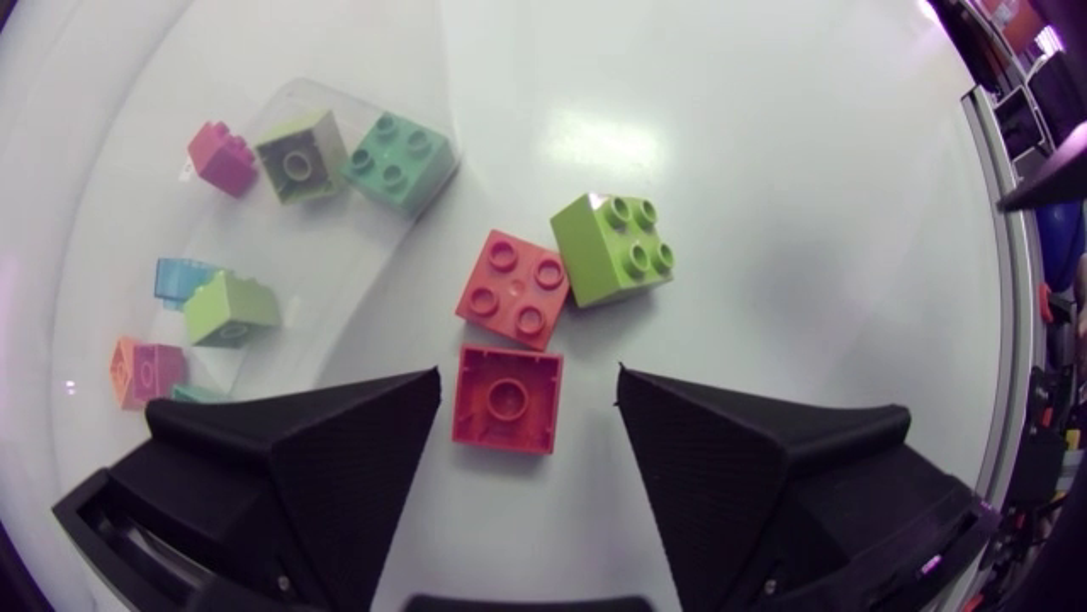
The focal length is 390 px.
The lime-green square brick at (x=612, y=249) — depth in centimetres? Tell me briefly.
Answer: Maybe 11.1 cm.
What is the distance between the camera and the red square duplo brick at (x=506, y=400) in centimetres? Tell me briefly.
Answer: Somewhere near 11.9 cm.
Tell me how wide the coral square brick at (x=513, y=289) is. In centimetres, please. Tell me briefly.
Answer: The coral square brick at (x=513, y=289): about 3.2 cm.
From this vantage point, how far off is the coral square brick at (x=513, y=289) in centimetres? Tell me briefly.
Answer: Around 12.4 cm.
